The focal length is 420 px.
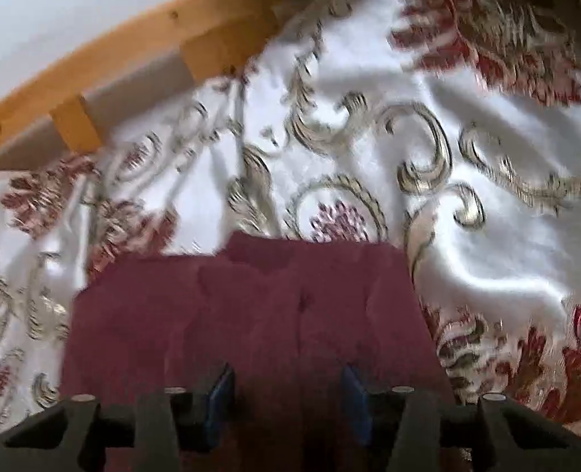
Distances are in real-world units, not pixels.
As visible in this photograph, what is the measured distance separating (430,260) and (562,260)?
0.224 feet

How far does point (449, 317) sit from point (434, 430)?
0.126 meters

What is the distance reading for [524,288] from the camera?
159 millimetres

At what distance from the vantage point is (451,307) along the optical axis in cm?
18.8

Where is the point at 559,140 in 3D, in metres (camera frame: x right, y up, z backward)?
(0.162, 0.061, -0.212)

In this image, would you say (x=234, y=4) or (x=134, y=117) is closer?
(x=234, y=4)

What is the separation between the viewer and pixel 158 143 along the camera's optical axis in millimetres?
443

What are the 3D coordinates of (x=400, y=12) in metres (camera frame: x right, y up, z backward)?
(0.086, 0.177, -0.288)

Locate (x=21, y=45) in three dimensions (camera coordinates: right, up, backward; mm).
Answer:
(-378, 281, -462)

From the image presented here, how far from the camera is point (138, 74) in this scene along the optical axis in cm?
47.9

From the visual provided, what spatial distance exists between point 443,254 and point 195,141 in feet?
0.922

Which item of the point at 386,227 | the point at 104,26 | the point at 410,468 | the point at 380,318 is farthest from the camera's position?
the point at 104,26

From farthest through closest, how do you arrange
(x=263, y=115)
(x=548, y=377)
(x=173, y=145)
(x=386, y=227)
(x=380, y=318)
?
(x=173, y=145)
(x=263, y=115)
(x=386, y=227)
(x=380, y=318)
(x=548, y=377)

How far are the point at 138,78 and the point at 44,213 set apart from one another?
20.4 centimetres

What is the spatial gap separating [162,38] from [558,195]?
0.443 metres

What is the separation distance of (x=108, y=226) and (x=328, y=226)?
0.657ft

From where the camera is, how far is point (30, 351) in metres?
0.304

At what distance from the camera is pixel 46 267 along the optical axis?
0.360 m

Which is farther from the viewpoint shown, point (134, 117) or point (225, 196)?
point (134, 117)

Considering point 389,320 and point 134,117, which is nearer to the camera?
point 389,320

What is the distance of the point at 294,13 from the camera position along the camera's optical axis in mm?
455

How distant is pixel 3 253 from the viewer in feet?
1.414

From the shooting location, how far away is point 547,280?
0.504ft
